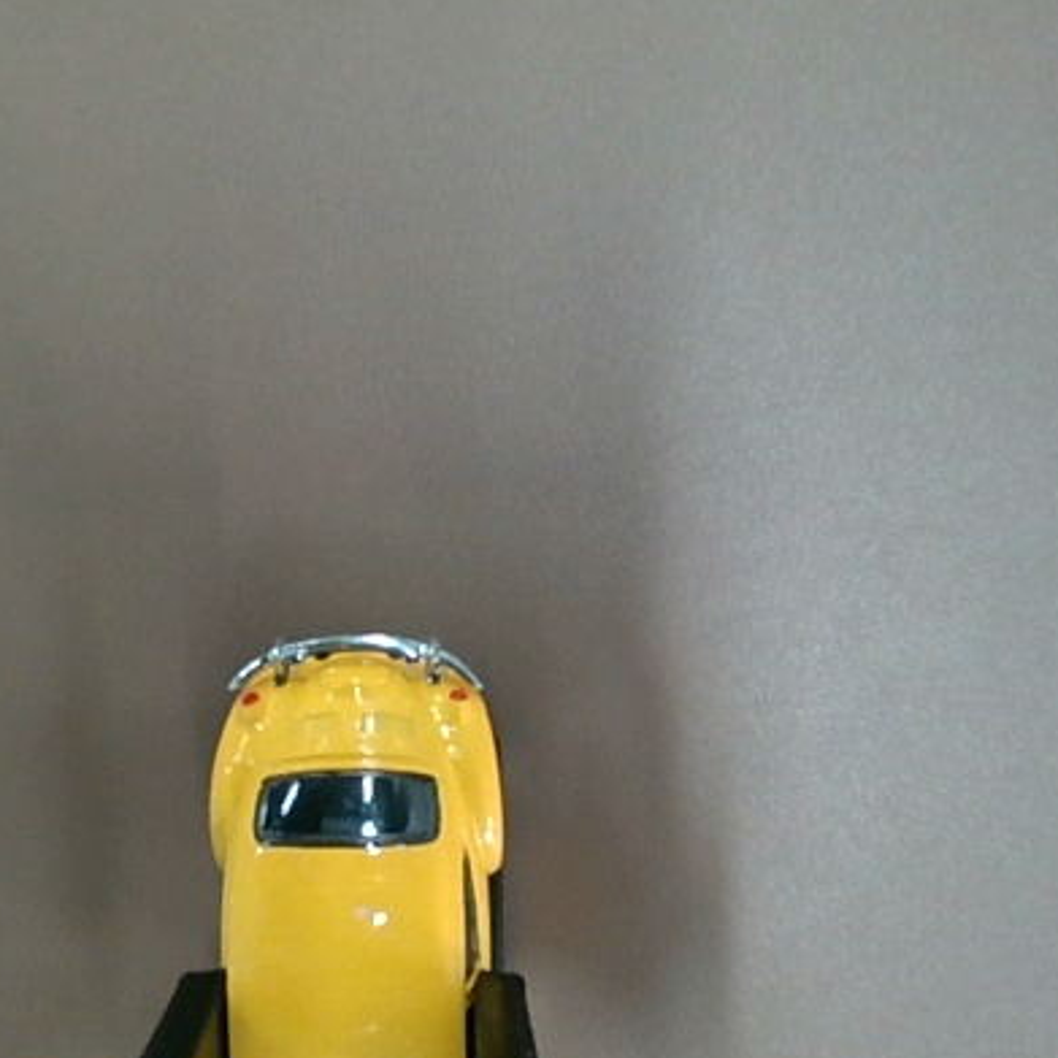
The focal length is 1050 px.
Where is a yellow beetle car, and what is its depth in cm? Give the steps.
Pixel: (355, 799)
Opposite edges: (223, 952), (491, 952)
Size in the image = 491 − 223 = 268 px
True size ≈ 3.8 cm
Depth = focal length × true size ÷ size in the image = 1050 × 3.8 ÷ 268 = 14.9 cm
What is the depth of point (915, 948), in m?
0.158
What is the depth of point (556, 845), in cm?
16.5
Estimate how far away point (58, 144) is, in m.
0.171
